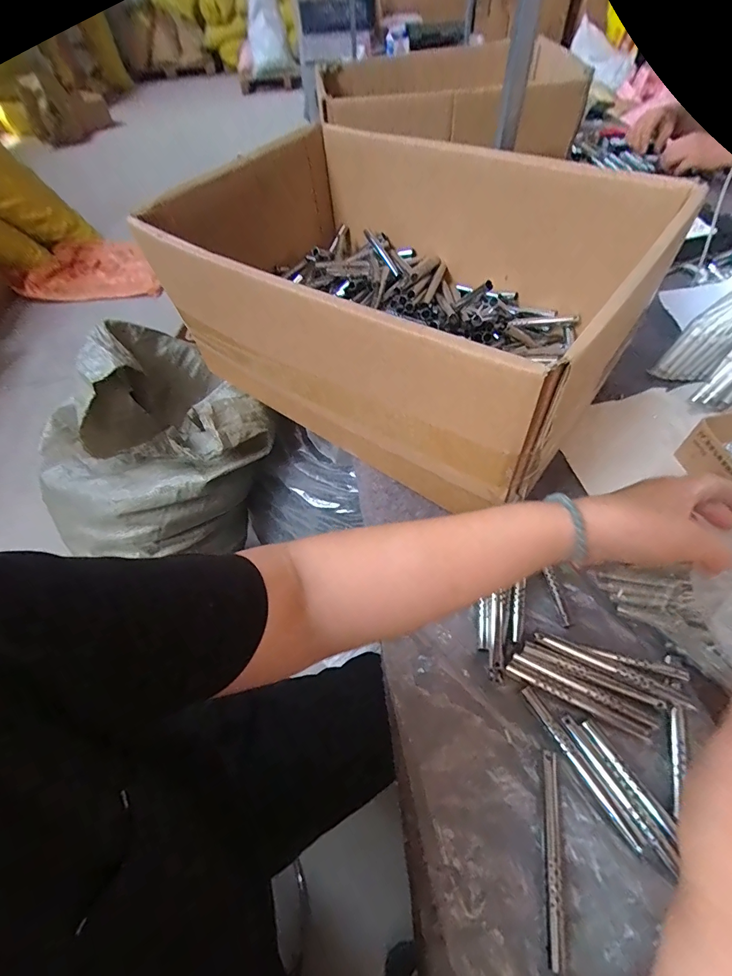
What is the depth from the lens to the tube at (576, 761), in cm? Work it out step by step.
Opposite edges: (531, 687), (644, 855)
True size parallel to the image plane ≈ 14.7 cm
Size in pixels = √((644 − 531)² + (855 − 687)²) = 202 px
Focal length ≈ 420 px
Distance = focal length × true size ÷ size in pixels = 420 × 14.7 ÷ 202 = 30.6 cm
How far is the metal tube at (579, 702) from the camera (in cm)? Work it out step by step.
Opposite edges: (509, 664), (649, 732)
True size parallel to the image plane ≈ 12.2 cm
Size in pixels = √((649 − 509)² + (732 − 664)²) = 156 px
Distance = focal length × true size ÷ size in pixels = 420 × 12.2 ÷ 156 = 32.8 cm
